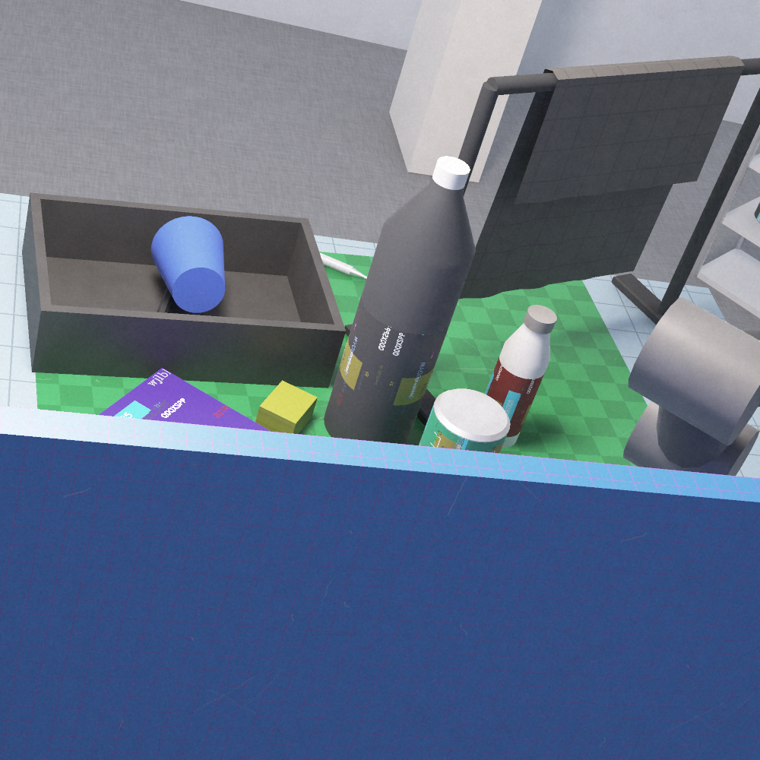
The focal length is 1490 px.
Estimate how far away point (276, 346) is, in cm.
148.1
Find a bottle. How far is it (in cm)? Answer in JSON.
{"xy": [522, 368], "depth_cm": 146.6}
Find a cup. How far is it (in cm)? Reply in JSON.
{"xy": [191, 262], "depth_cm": 149.5}
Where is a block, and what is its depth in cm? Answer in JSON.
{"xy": [286, 409], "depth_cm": 144.5}
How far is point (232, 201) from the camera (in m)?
3.097
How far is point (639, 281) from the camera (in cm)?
184.0
